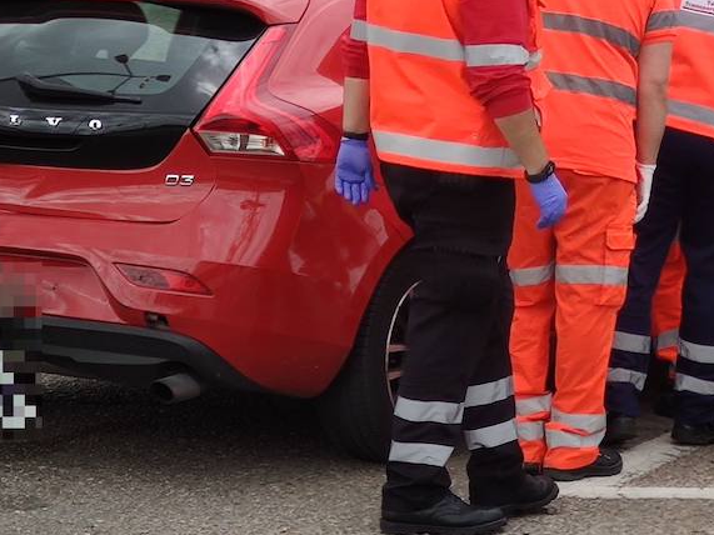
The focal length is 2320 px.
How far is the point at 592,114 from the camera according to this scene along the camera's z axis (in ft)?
21.1

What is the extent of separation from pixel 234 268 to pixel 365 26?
0.74 metres

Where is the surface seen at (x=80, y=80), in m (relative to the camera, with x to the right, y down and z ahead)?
(-0.76, -0.52, 6.49)

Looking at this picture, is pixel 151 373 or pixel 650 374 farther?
pixel 650 374

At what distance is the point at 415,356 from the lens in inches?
231

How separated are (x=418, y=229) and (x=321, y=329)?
0.52 m

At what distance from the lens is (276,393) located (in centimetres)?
630

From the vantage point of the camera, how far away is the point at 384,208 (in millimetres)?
6450

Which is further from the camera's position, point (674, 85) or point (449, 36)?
point (674, 85)

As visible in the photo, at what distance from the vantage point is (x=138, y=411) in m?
7.38

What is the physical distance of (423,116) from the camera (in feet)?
19.0

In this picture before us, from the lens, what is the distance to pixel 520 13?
5.66m

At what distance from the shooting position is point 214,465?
670cm

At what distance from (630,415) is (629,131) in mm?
997

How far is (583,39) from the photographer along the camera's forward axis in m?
6.47

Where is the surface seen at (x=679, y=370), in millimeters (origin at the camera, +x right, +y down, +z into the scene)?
(984, 316, 7047)

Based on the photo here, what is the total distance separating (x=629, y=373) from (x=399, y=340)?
2.85 feet

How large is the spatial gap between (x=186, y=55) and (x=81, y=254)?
650 millimetres

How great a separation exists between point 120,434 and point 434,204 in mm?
1660

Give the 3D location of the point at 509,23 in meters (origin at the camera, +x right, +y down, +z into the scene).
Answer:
(0.37, -0.60, 5.63)
